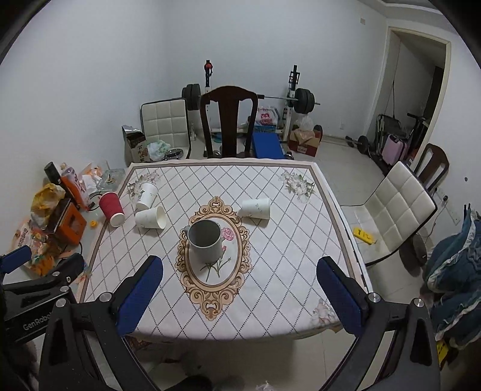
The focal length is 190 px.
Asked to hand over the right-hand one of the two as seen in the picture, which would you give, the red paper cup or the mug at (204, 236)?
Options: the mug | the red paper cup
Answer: the mug
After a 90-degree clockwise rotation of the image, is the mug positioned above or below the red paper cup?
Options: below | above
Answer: below
